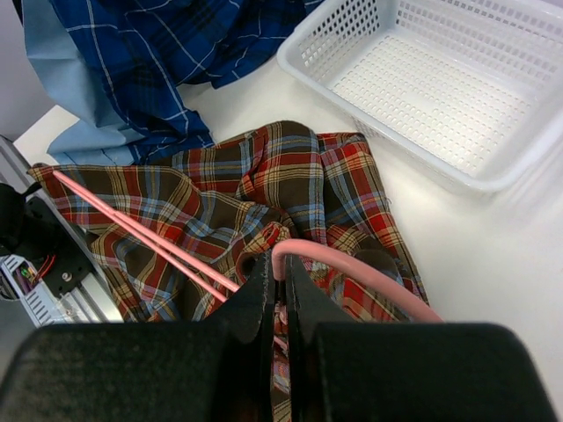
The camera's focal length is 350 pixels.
### Pixel (201, 38): how much farther than pixel (325, 306)? In millimetres, please. Answer in a sentence.
It's 434 millimeters deeper.

### distance camera pixel (228, 33)
In millimetres, please. Answer in a sentence.
I'd say 586 millimeters.

### Need the farther of pixel (314, 127) and pixel (462, 264) from the camera. Answer in a sentence.
Pixel (314, 127), it's more distant.

### Estimate how far from the lens pixel (136, 287) is. In millimetres, please. Tell me briefly.
Roughly 447 millimeters from the viewpoint.

### Depth estimate for pixel (160, 65), please. In millimetres, please. Answer in a sentence.
It's roughly 485 millimeters from the lens.

### Determine the distance from pixel (228, 33) to pixel (136, 287). In millimetres, please. Tell me briefly.
439 millimeters

